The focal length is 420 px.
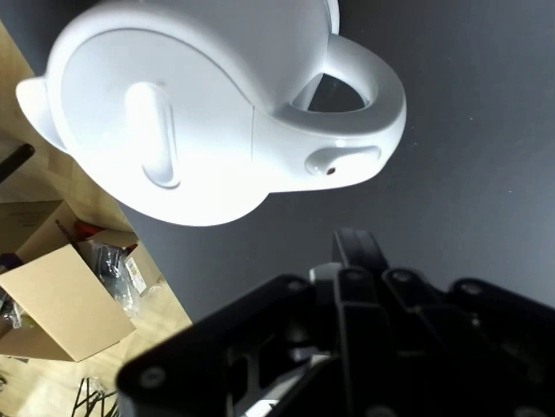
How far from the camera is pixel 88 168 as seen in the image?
23.7 cm

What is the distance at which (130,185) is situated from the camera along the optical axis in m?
0.237

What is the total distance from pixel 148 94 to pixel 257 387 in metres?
0.138

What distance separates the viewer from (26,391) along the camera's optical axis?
3.495 metres

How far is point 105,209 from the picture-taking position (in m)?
1.766

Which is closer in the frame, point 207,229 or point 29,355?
point 207,229

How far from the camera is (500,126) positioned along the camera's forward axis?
35.3 centimetres

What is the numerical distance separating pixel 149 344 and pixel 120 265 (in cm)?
92.6

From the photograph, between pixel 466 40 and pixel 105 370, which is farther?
pixel 105 370

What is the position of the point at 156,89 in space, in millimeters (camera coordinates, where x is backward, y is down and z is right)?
(-189, -53, -53)

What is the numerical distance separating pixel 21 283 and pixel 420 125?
1.571 metres

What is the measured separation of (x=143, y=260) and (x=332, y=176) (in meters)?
1.759

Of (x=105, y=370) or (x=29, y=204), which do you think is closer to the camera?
(x=29, y=204)

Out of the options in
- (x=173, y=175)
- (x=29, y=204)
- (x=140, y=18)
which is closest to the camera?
(x=140, y=18)

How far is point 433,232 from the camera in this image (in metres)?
0.446

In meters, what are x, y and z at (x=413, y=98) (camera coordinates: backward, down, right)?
(-0.355, -0.092, 0.113)

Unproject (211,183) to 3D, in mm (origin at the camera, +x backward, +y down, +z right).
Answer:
(-222, -13, -35)

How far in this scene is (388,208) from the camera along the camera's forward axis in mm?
438

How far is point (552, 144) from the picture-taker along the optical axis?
0.352m

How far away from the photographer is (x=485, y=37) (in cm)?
31.1

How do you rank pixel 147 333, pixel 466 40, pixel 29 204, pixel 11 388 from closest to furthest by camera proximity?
pixel 466 40 < pixel 29 204 < pixel 147 333 < pixel 11 388

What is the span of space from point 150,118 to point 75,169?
1.618 meters

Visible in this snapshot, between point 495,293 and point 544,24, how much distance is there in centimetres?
26.7
